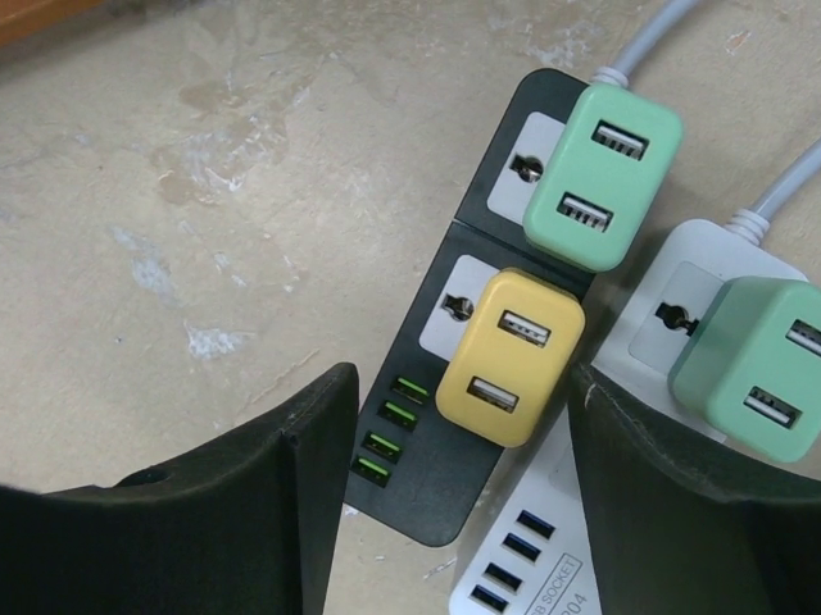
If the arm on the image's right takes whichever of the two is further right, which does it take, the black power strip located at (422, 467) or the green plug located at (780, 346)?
the green plug

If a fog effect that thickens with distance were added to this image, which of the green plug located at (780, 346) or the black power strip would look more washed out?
the black power strip

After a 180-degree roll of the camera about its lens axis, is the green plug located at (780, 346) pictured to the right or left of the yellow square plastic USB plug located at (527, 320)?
left

